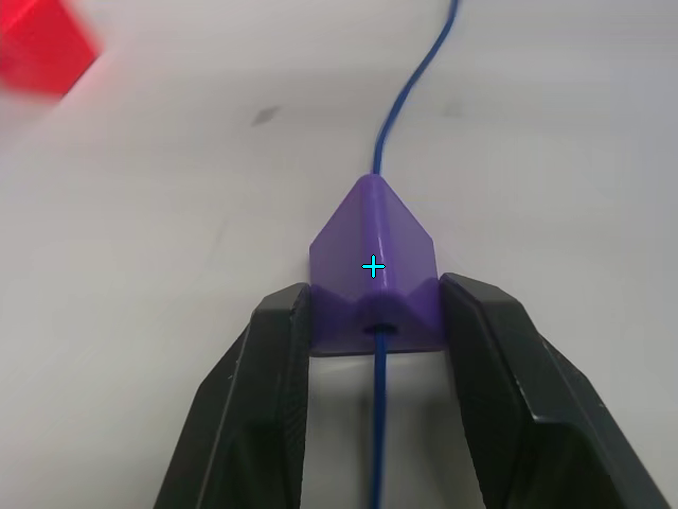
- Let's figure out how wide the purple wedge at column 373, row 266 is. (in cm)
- 3.0 centimeters
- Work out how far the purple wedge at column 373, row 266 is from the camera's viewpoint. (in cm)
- 8.1 centimeters
